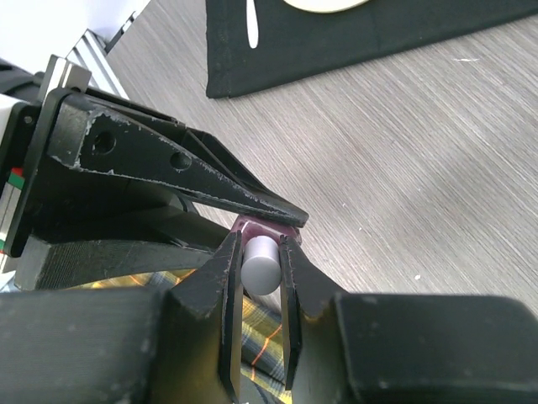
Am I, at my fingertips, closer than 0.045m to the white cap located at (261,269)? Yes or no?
yes

